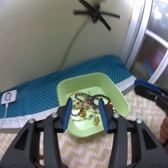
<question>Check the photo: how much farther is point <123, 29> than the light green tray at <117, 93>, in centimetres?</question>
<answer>Point <123, 29> sits 9.1 cm further back.</answer>
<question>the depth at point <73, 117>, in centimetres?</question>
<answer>Its depth is about 22.1 cm.</answer>
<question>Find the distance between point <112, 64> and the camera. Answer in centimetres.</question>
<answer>It's 39.5 cm away.</answer>
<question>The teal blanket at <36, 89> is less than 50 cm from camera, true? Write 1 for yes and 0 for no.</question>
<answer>1</answer>
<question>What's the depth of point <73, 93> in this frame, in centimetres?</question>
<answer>27.2 cm, roughly.</answer>
